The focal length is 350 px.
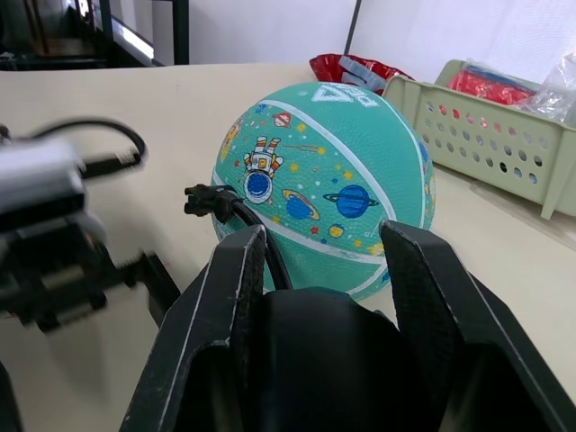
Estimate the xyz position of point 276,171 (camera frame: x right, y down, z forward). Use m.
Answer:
(-0.007, -0.024, 0.205)

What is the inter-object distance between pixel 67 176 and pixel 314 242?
13.0cm

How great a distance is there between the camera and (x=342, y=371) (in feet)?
0.21

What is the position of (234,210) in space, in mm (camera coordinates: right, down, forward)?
(-30, -2, 192)

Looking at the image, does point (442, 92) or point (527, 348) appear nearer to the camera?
point (527, 348)

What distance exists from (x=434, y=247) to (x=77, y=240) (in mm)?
179

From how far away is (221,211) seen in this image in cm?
19.2

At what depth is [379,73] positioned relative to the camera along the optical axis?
0.81 meters

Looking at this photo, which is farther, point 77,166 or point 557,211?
point 557,211

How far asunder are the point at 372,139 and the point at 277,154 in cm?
5.7

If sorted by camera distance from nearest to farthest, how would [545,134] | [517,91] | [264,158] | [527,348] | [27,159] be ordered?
1. [527,348]
2. [27,159]
3. [264,158]
4. [545,134]
5. [517,91]

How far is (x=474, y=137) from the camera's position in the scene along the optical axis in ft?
1.54

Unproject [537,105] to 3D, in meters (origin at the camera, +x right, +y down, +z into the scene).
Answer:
(0.371, -0.161, 0.516)

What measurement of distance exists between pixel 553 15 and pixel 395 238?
83.4 cm

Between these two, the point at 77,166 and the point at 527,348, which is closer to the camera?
the point at 527,348

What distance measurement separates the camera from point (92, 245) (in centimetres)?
18.7

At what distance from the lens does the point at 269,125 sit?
0.712 feet

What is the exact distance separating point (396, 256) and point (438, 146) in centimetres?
47.4

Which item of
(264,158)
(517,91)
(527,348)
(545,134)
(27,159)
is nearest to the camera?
(527,348)

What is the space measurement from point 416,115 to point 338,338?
49.7 cm

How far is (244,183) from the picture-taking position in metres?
0.21

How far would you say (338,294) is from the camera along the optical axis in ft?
0.27

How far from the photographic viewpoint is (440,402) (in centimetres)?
6.1
